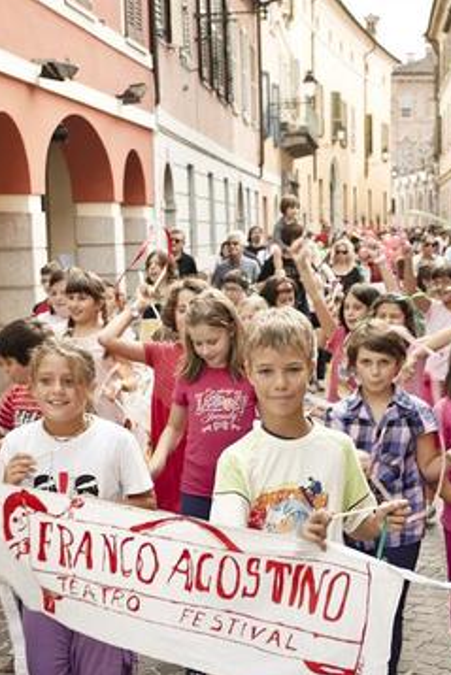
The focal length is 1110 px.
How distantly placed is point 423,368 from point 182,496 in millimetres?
3199

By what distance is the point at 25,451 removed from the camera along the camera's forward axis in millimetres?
3842

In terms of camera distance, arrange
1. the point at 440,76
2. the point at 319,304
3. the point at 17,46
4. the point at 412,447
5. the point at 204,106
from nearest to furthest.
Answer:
the point at 412,447 → the point at 319,304 → the point at 17,46 → the point at 204,106 → the point at 440,76

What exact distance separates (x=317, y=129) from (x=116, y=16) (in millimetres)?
25803

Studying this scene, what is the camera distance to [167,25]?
19.3 m

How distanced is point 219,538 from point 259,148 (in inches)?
1166

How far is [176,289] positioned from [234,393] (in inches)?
46.4

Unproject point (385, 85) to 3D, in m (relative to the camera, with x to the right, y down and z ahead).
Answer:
(10.43, -16.24, 73.47)

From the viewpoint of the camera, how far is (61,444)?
12.6 ft

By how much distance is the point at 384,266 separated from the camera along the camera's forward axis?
9642 millimetres

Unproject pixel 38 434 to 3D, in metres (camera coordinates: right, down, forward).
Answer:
(-0.65, 0.34, 3.88)

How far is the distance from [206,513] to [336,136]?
2029 inches

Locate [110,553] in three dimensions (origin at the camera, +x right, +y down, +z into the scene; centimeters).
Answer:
(-36, 68, 349)

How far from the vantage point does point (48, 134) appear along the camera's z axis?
42.1 ft

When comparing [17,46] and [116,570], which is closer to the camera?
[116,570]

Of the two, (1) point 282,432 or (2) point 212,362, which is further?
(2) point 212,362

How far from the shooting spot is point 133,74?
17111 millimetres

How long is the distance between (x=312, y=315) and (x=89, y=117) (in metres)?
3.82

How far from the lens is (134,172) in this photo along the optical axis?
17.7 meters

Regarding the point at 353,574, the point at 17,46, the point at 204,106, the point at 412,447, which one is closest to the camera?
the point at 353,574

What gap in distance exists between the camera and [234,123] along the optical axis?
90.9ft

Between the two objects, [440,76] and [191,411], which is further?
[440,76]

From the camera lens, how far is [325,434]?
333 centimetres
